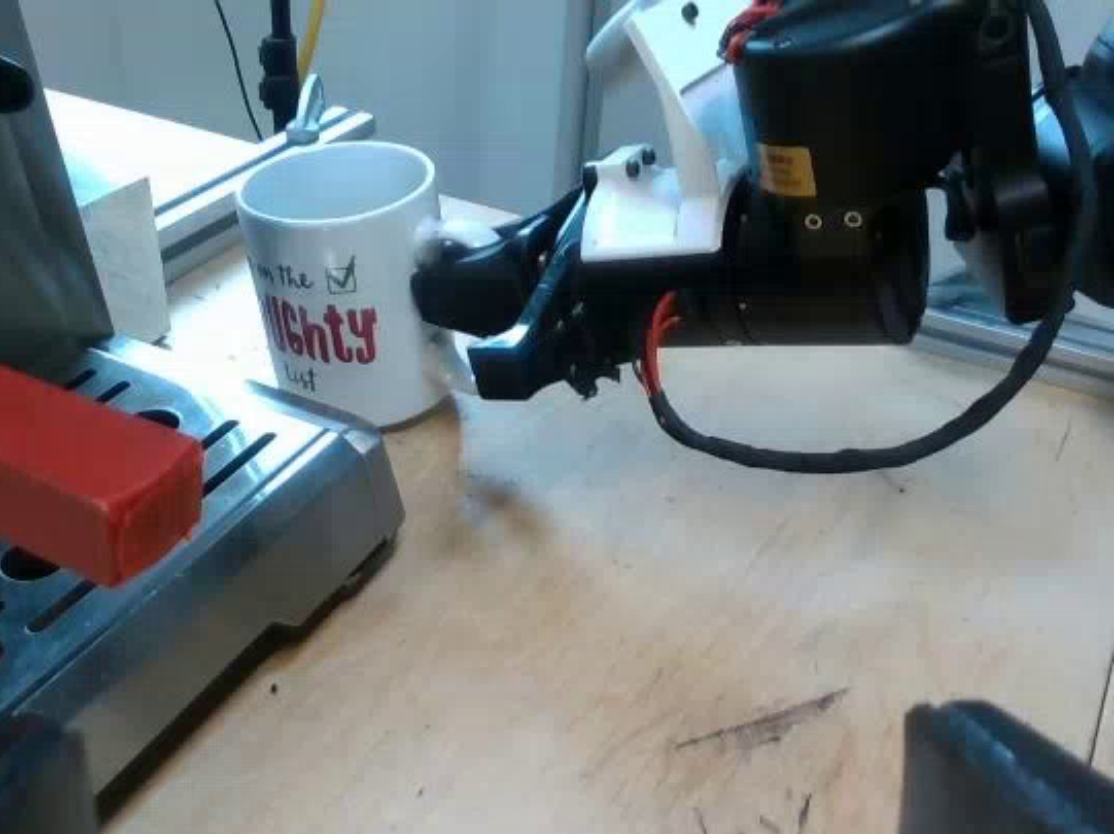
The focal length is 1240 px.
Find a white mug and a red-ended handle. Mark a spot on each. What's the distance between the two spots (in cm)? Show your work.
White mug: at (357, 328), depth: about 49.0 cm
Red-ended handle: at (87, 484), depth: about 17.0 cm
Offset in the image plane: about 7.2 cm
Depth offset = 49.0 - 17.0 = 32.0 cm
Total distance = sqrt(offset in the image plane^2 + depth offset^2) = sqrt(7.2^2 + 32.0^2) = 32.8 cm
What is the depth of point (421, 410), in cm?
53.3
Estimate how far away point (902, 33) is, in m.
0.319
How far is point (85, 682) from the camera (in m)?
0.337
